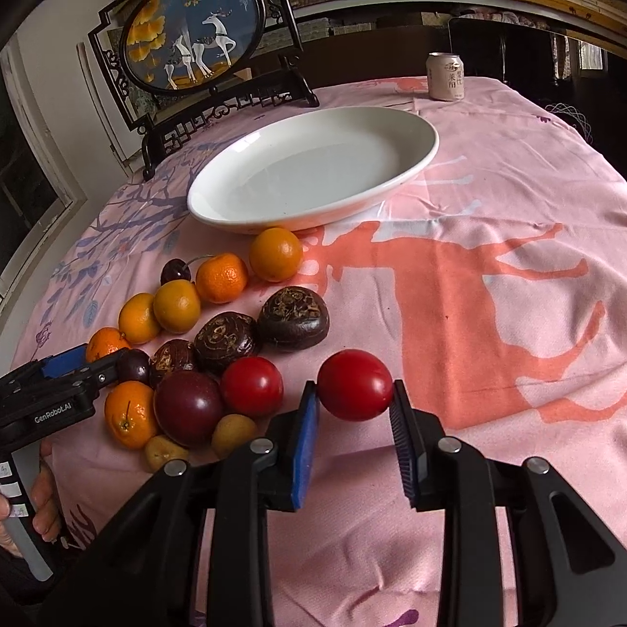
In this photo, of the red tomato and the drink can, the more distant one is the drink can.
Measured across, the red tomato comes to 2.9 cm.
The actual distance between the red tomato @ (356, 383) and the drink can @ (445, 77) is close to 51.4 cm.
